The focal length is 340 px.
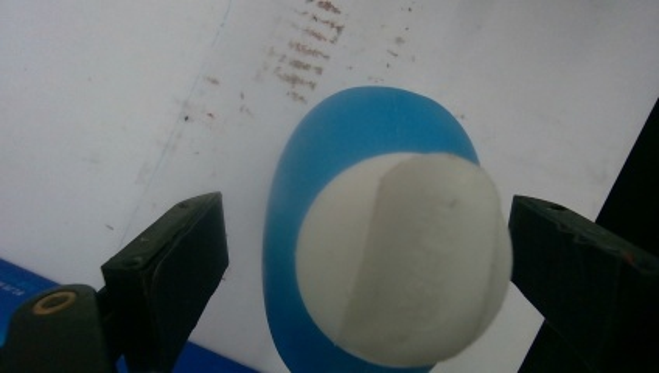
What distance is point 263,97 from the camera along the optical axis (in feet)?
0.772

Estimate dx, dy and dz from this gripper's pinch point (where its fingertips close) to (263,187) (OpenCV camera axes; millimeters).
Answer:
(-56, -7, 124)

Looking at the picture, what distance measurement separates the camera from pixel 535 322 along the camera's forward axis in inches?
9.61

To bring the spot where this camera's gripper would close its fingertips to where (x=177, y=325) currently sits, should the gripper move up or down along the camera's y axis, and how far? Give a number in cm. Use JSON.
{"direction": "down", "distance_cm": 2.2}

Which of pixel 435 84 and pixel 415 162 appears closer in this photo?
pixel 415 162

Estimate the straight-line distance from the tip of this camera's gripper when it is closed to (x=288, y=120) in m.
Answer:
0.140

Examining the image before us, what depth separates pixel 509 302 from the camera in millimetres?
244

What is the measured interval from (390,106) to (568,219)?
0.163 ft

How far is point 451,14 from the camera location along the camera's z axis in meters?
0.235

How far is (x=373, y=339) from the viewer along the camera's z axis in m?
0.045

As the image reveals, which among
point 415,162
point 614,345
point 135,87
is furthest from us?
point 135,87

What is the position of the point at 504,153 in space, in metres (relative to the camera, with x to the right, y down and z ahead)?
(0.124, -0.024, 0.240)

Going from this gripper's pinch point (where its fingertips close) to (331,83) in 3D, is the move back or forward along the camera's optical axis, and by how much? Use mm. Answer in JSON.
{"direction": "forward", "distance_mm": 122}

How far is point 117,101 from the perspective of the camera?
0.234 meters

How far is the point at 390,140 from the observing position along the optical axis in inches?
2.46

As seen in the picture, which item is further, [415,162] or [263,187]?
[263,187]

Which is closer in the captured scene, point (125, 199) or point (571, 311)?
point (571, 311)

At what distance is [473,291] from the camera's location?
0.137 ft

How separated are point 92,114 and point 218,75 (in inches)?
3.65

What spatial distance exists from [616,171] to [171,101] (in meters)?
0.320

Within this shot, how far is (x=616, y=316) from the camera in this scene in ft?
0.204

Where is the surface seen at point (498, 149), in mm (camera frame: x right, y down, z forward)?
(120, -26, 240)

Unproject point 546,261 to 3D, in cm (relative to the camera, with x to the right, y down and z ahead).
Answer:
(5.2, 1.8, 8.0)

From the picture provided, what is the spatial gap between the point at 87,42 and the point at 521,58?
30.4 centimetres

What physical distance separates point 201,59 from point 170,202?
10.2 cm

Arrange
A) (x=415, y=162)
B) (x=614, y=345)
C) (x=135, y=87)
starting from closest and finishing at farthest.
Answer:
(x=415, y=162) < (x=614, y=345) < (x=135, y=87)

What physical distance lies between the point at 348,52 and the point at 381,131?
0.190 metres
